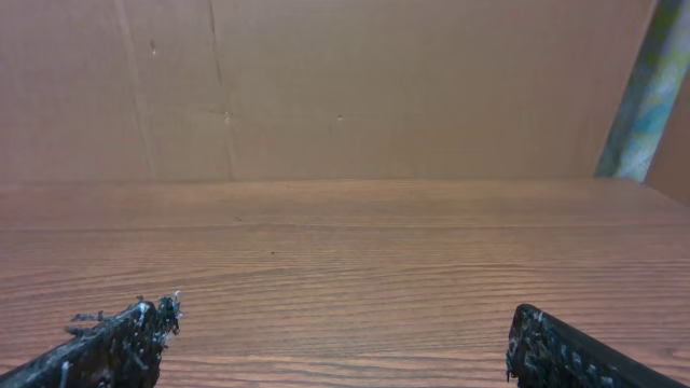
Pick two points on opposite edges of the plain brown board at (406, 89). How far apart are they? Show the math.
True size ≈ 66.3 cm
Opposite edges: (225, 89), (622, 89)
Size in the image = 622 - 225 = 397 px
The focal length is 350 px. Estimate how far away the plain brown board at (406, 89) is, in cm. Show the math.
Depth = focal length · true size / size in the image = 350 · 66.3 / 397 = 58.5 cm
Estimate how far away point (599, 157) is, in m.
0.637
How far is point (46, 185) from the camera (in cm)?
62.4
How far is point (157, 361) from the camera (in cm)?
9.0
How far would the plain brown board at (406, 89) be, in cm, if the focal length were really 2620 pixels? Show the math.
Depth = focal length · true size / size in the image = 2620 · 66.3 / 397 = 437.5 cm
